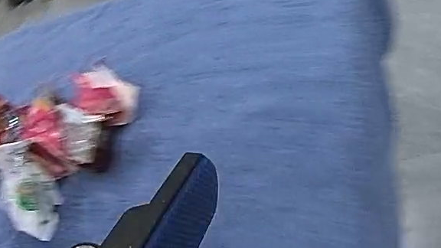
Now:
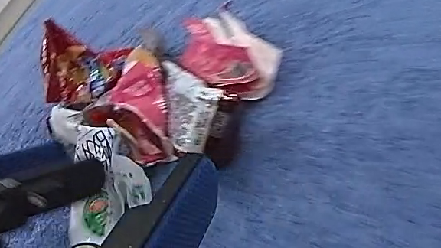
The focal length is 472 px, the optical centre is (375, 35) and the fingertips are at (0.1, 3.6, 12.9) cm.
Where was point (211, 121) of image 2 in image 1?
[97, 137]
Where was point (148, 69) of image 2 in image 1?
[47, 111]
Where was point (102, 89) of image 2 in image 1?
[19, 132]
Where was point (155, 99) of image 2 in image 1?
[55, 132]
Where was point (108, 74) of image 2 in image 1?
[22, 121]
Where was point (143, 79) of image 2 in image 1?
[45, 119]
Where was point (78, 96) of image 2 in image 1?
[2, 140]
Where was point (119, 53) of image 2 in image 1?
[29, 106]
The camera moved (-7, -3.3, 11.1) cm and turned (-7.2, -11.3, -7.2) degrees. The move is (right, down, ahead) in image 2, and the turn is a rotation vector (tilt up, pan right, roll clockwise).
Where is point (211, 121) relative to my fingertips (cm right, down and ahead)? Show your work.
Match in image 1: (97, 137)
Lens distortion: too large to triangulate
Estimated depth ≈ 22.4 cm
Right of the camera ≈ -8.2 cm
Down from the camera ≈ 4.3 cm
Offset = (right, down, depth) − fingertips = (-8.2, 4.3, 22.4) − (0.1, 3.6, 12.9) = (-8.3, 0.7, 9.5) cm
Is that point where the fingertips would close? no
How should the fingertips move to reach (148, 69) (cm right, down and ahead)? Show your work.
Match in image 1: (47, 111)
Lens distortion: too large to triangulate
Estimated depth ≈ 27.0 cm
Right of the camera ≈ -14.2 cm
Down from the camera ≈ 2.1 cm
Offset = (right, down, depth) − fingertips = (-14.2, 2.1, 27.0) − (0.1, 3.6, 12.9) = (-14.3, -1.5, 14.1) cm
Is that point where the fingertips would close? no
